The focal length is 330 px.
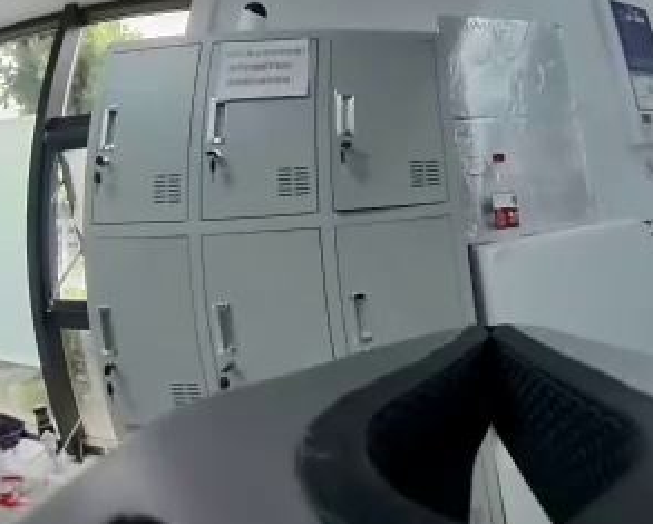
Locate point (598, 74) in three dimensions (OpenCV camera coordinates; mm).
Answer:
(1202, -837, 1026)

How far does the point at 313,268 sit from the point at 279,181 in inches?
8.01

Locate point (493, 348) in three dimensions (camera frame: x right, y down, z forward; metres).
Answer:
(0.051, 0.031, 0.103)

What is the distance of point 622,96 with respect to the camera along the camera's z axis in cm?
100.8

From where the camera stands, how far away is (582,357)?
7.8 centimetres

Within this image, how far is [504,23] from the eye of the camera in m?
0.743

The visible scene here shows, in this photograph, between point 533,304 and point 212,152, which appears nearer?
point 533,304

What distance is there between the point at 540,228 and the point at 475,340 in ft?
2.810

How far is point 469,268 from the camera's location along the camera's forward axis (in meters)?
0.748

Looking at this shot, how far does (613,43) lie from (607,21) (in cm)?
14.3

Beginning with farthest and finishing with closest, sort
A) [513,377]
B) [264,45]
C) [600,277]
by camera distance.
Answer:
1. [264,45]
2. [600,277]
3. [513,377]

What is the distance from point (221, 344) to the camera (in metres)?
0.820

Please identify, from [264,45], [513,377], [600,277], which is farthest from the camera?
[264,45]

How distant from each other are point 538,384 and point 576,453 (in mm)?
21

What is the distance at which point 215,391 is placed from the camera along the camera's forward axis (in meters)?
0.830

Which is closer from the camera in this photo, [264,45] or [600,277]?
[600,277]

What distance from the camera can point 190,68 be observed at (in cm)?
78.5

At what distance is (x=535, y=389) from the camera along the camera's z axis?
81 mm

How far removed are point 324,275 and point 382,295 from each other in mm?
133

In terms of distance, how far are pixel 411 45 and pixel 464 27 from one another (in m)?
0.233

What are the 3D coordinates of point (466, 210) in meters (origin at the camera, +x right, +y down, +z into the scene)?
(0.348, -0.122, 0.807)

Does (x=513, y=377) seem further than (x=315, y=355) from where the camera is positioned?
No

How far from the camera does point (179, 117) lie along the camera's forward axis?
31.38 inches
